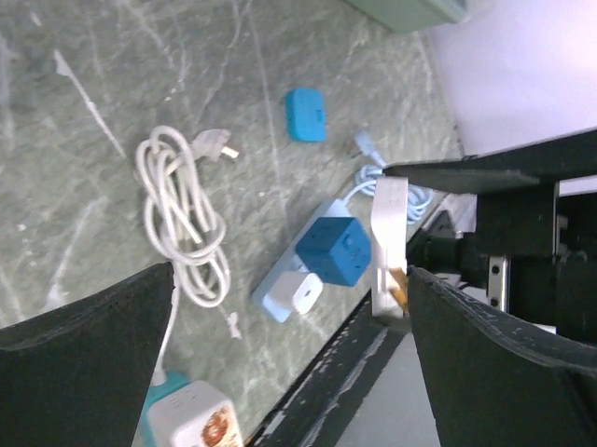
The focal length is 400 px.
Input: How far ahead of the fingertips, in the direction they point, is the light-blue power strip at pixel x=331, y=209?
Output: 26.4 cm.
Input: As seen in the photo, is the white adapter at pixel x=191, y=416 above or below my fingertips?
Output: Below.
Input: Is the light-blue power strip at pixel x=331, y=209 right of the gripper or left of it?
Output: Right.
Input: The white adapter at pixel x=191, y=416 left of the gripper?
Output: Yes.
